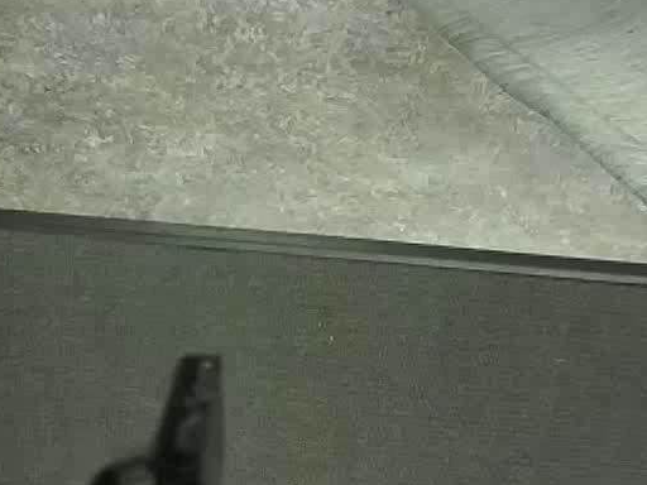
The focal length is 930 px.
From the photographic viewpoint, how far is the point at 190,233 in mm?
1468

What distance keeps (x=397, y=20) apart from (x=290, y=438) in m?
0.738

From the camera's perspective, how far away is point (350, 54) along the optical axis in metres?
1.365

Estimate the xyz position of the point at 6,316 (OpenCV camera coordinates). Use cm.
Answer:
(-52.6, 12.3, 151.9)

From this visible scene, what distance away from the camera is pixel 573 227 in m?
1.477

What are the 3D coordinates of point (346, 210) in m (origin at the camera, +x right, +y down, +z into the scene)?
(0.036, -0.050, 1.463)

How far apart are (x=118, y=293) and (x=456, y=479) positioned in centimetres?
68.4

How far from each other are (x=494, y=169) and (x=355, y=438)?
53.4 centimetres

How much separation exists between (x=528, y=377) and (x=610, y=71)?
1.004 metres

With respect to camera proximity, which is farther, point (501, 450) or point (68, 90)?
point (501, 450)

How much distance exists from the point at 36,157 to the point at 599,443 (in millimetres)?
1065

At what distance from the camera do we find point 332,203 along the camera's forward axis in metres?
1.458

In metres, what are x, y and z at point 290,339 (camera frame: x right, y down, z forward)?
(-0.057, 0.162, 1.546)

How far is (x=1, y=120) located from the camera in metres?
1.398

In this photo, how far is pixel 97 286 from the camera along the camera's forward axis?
150.0 centimetres

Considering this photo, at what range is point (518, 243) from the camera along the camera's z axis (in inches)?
58.62

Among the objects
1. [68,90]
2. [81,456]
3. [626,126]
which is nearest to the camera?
[626,126]

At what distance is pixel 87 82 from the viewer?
137.7cm

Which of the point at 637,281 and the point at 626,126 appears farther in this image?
the point at 637,281

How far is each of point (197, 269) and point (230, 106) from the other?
275mm

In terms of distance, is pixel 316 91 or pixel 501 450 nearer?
pixel 316 91

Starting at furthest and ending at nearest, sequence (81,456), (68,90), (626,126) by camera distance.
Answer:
(81,456), (68,90), (626,126)

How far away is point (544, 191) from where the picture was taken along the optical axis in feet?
4.766
